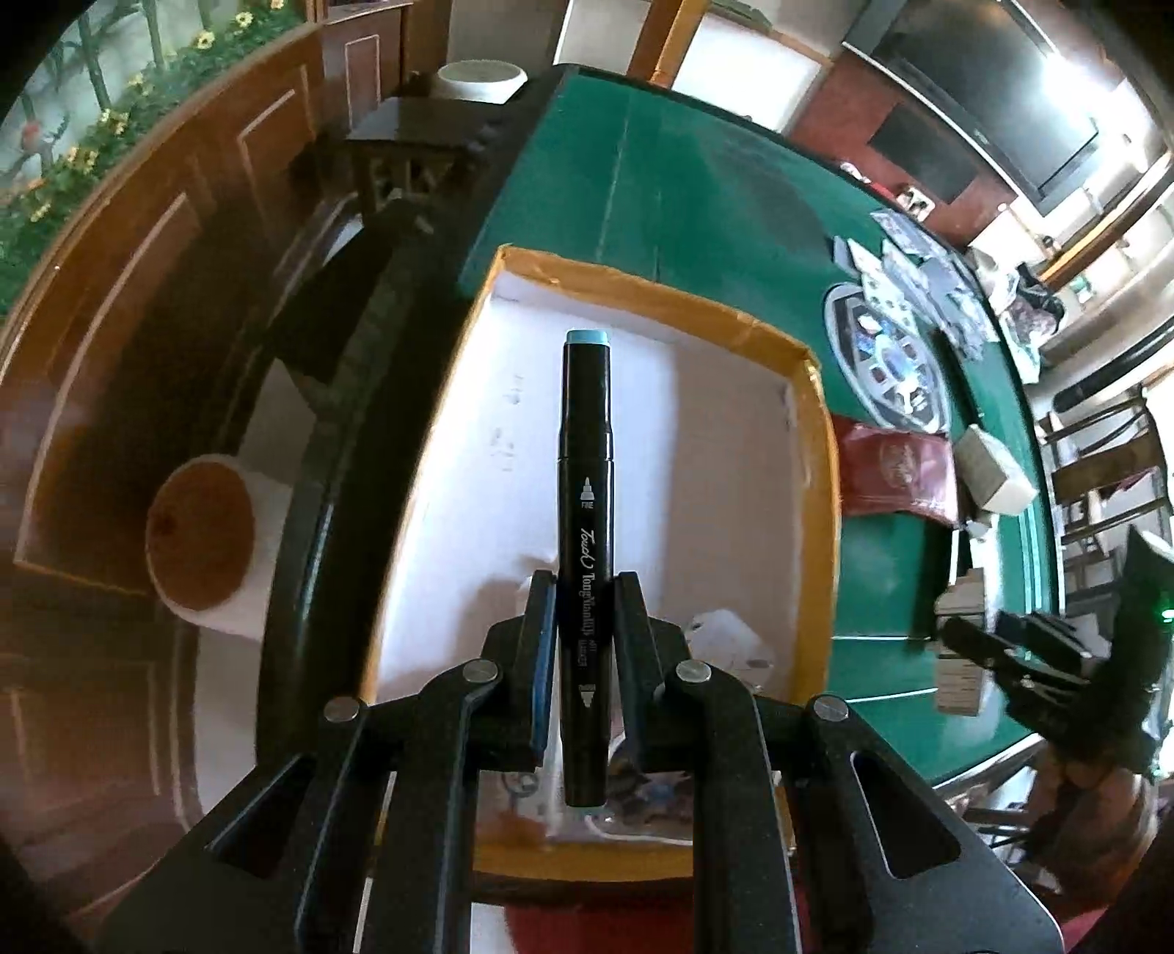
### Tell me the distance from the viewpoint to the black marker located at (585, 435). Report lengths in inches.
Roughly 4.9 inches from the viewpoint.

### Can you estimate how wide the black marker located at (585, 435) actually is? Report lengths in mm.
It's about 14 millimetres across.

